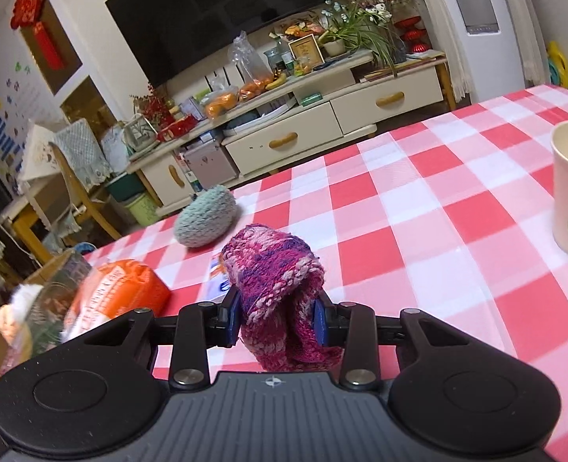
- camera-to-pixel column 247, row 279 distance: 122 millimetres
- distance pixel column 247, row 279 to pixel column 464, row 57: 1378 millimetres
- depth at pixel column 57, row 162: 1224 millimetres
- more distant: pixel column 412, row 267 or pixel column 184, row 236: Pixel column 184, row 236
- farther item, pixel column 146, row 74 vs pixel column 435, row 60: Pixel column 146, row 74
- pixel column 464, row 57 camera range: 936 millimetres
